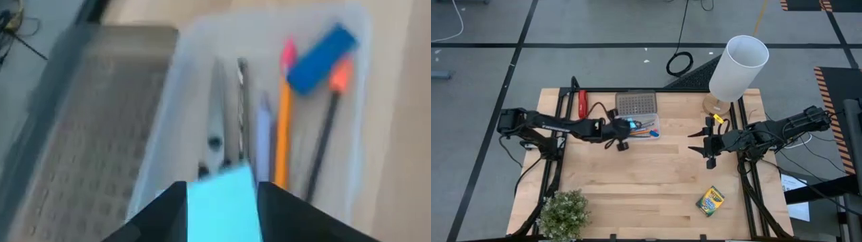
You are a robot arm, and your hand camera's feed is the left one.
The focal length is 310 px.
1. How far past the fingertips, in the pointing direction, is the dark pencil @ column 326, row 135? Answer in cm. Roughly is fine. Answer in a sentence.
The forward distance from the fingertips along the tool axis to the dark pencil @ column 326, row 135 is 10 centimetres.
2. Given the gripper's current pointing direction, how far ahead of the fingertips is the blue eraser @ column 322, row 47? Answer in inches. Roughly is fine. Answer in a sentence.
To be level with the blue eraser @ column 322, row 47, the gripper must still advance 5 inches.
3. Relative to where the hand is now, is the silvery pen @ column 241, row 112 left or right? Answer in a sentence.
The silvery pen @ column 241, row 112 is positioned to the gripper's right.
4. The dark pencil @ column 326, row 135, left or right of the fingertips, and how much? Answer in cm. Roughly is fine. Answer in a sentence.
The left/right displacement of the dark pencil @ column 326, row 135 relative to the tool tip is 8 centimetres to the right.
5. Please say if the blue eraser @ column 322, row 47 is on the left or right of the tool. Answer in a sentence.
To line up with the blue eraser @ column 322, row 47, the gripper must shift right.
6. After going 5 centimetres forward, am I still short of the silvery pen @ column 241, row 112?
yes
